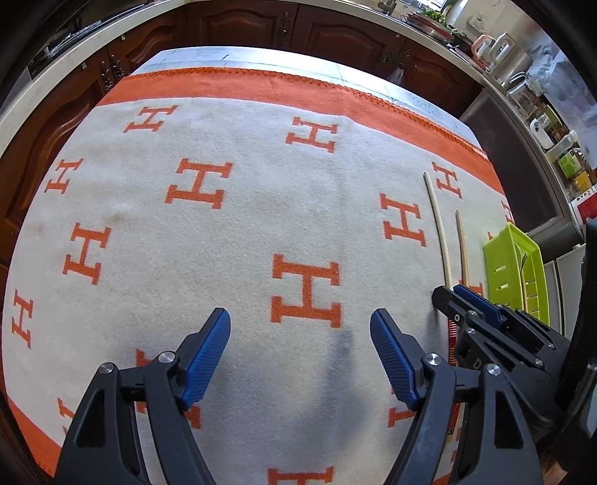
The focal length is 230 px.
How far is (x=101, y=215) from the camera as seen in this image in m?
0.13

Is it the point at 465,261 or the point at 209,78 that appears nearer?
the point at 465,261

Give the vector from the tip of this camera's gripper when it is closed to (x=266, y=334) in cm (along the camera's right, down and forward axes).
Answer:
(-1.9, 1.5, 0.3)

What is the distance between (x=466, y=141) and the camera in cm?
29.9

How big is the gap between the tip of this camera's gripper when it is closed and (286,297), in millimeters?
16

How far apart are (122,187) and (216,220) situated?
9.5 centimetres

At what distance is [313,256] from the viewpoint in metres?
0.16

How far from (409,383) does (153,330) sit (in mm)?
140

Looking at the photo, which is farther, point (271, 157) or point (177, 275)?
point (271, 157)

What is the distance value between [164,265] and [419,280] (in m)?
0.19

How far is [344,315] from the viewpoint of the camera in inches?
5.77

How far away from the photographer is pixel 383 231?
17.7 cm

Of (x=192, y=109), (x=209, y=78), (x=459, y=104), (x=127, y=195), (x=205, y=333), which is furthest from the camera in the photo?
(x=459, y=104)

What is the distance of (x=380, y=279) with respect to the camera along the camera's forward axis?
0.16m

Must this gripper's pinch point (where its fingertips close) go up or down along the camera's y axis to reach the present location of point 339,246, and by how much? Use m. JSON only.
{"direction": "up", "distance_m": 0.040}

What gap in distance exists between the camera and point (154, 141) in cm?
16.4

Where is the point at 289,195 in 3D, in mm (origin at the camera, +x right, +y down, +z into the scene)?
(-6, -44, 170)

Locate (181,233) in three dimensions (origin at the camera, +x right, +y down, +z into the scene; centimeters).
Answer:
(-7.9, -1.4, 14.3)

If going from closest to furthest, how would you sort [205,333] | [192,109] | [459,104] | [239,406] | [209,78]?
[205,333]
[239,406]
[192,109]
[209,78]
[459,104]

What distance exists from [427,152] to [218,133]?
0.24m

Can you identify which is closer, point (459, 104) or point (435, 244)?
point (435, 244)

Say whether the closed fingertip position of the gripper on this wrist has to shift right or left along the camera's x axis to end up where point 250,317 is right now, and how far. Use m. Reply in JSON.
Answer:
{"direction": "left", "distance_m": 0.028}

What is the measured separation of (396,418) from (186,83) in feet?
1.32

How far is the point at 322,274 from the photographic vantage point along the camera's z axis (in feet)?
0.50

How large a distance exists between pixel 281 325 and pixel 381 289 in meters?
0.08

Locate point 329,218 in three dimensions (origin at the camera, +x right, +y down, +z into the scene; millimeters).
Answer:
(24, -27, 170)

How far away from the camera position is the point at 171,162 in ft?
0.53
